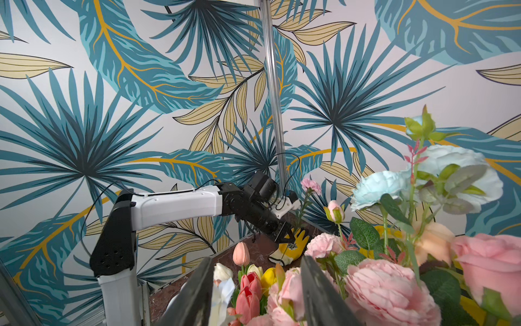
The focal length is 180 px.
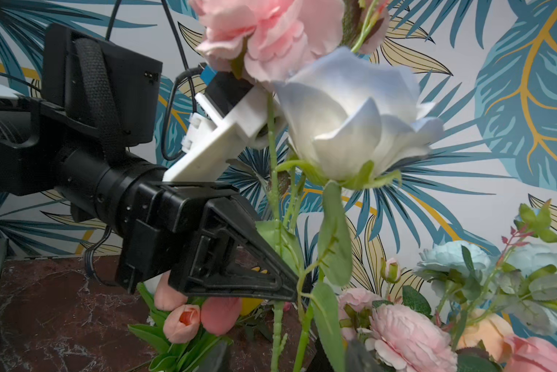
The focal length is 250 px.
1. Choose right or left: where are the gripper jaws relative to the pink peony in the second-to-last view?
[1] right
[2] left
[2]
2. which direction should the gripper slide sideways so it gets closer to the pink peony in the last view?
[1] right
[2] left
[1]
